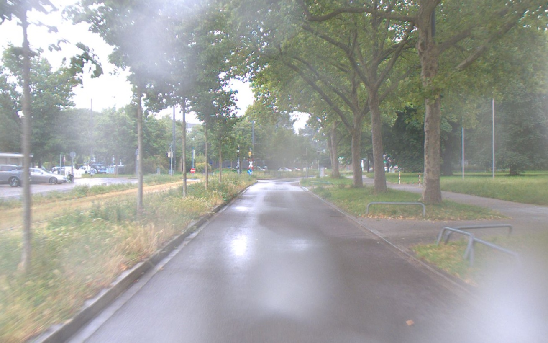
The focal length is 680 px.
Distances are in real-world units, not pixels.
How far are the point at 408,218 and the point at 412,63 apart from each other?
64.6 feet

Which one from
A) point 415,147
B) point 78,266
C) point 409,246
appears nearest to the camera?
point 78,266

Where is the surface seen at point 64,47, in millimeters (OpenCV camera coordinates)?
(-2602, -1456, 8379)

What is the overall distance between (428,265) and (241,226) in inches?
275

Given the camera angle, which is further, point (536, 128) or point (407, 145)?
point (407, 145)

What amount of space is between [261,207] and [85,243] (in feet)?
48.8

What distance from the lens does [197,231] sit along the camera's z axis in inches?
562

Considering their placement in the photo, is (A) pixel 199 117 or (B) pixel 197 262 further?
(A) pixel 199 117

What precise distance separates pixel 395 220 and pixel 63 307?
1353 centimetres

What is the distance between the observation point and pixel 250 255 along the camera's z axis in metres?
11.5

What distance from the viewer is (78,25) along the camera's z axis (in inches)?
554

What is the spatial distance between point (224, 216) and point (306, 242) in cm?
686

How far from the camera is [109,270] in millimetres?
8532

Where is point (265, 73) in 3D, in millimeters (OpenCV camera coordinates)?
(-568, -5800, 41753)

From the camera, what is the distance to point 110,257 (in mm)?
9196

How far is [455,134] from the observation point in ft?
218

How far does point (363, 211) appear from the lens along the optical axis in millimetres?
21650

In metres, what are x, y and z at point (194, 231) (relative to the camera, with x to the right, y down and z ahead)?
(-1.66, 1.19, 14.17)

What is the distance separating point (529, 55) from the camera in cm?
2656

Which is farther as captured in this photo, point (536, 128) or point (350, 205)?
point (536, 128)

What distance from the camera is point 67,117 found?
224 ft

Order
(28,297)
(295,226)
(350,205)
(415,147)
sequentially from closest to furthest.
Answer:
(28,297) < (295,226) < (350,205) < (415,147)

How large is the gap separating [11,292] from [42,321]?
17.6 inches
